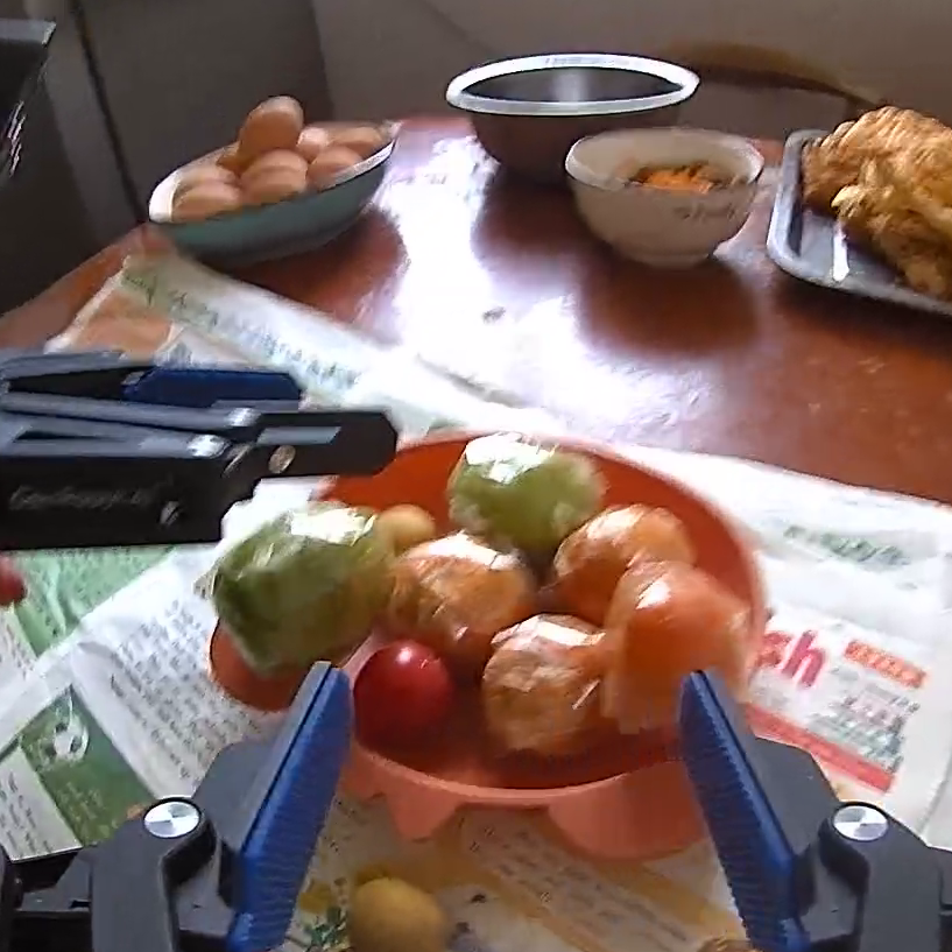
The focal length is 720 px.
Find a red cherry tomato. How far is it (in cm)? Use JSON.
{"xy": [404, 691], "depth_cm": 19.3}
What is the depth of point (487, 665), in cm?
19.1
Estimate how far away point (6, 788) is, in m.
0.198
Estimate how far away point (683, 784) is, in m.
0.169
